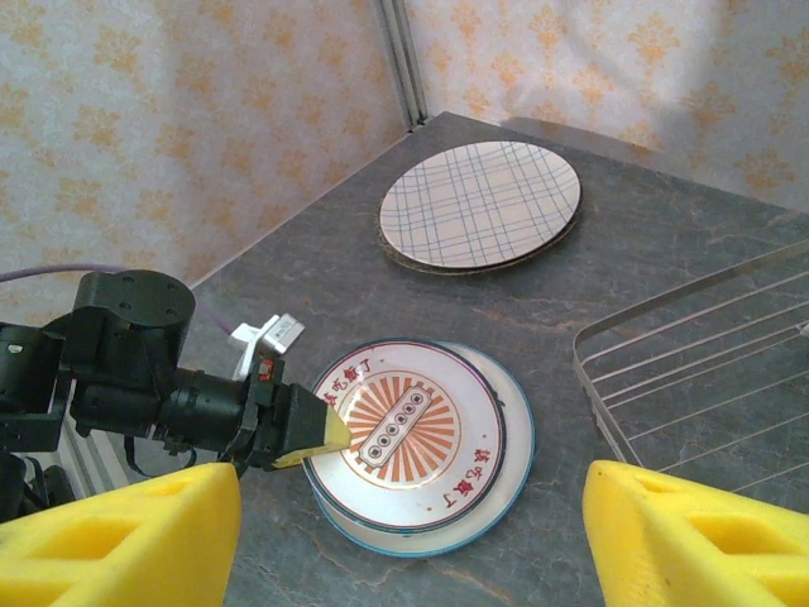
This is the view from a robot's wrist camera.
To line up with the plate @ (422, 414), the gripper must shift right.
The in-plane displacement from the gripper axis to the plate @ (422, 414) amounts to 0.5 inches right and 8.8 inches down.
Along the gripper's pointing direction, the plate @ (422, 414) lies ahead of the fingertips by 11.6 inches.
